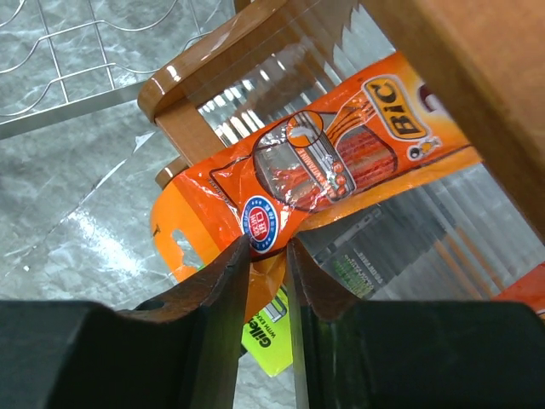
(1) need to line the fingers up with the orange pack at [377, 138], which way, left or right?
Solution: Right
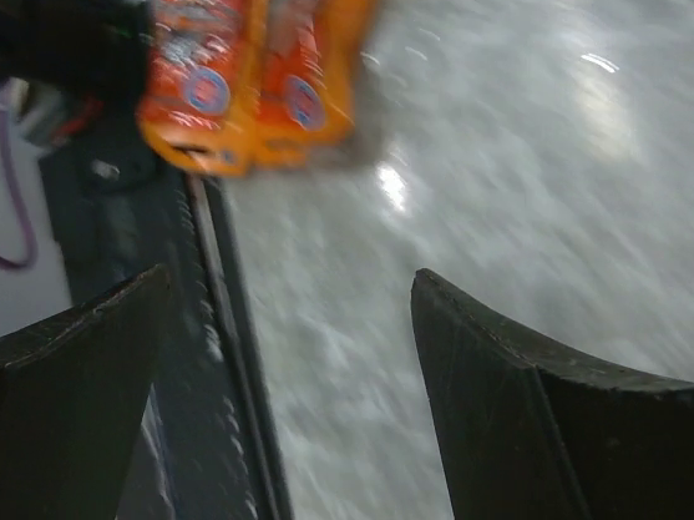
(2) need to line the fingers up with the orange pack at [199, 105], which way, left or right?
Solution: Left
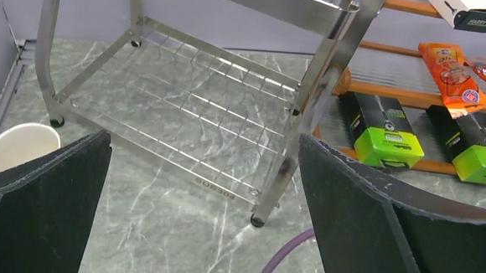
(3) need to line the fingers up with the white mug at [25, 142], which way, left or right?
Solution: Left
